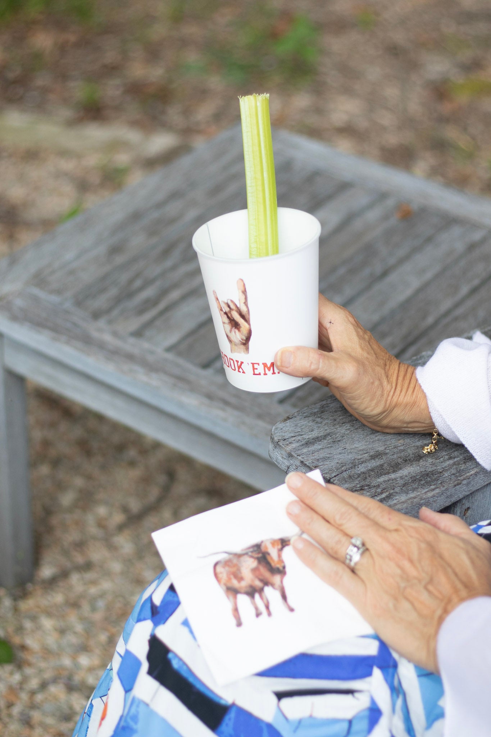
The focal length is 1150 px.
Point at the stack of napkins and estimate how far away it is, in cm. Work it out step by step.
Position in the image: (248, 583)
Endpoints: (191, 518), (307, 648)
Span in pixels = √((307 − 191)² + (648 − 518)²) = 174 px
Physical span ≈ 11.1 cm
Depth = focal length × physical span ÷ span in pixels = 1150 × 11.1 ÷ 174 = 73.4 cm
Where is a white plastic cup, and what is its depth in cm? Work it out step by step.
Position in the image: (260, 295)
Endpoints: (246, 210), (263, 391)
Span in pixels = √((263 − 246)² + (391 − 210)²) = 182 px
Physical span ≈ 12.8 cm
Depth = focal length × physical span ÷ span in pixels = 1150 × 12.8 ÷ 182 = 80.9 cm
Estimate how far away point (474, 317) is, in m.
1.113
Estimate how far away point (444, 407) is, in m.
0.832
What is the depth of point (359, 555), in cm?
73.4
